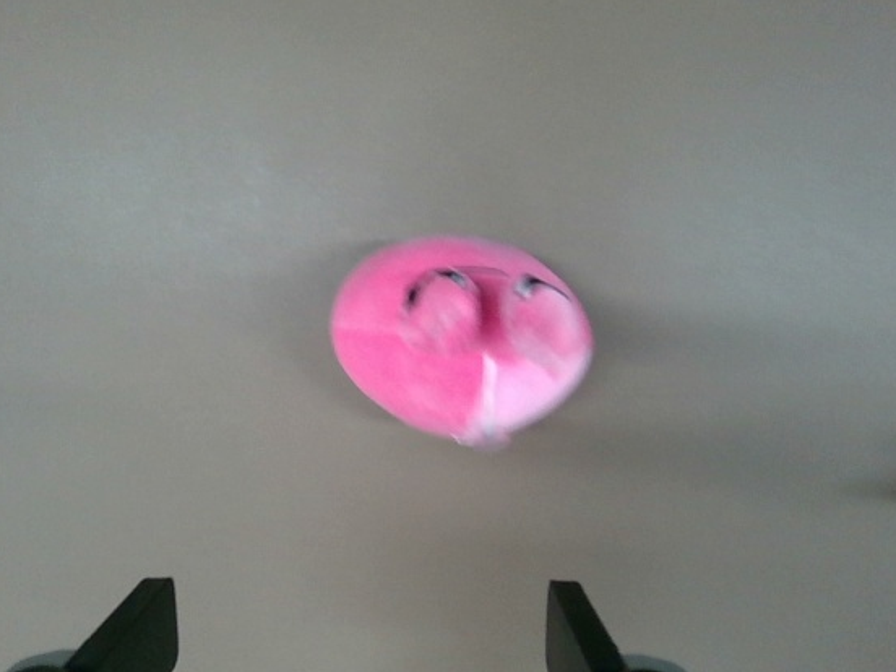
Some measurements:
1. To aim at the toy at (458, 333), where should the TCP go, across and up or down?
44mm right; 71mm up.
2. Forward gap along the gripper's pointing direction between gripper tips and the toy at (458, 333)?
Approx. 222mm.
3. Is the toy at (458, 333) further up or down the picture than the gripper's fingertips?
Up.
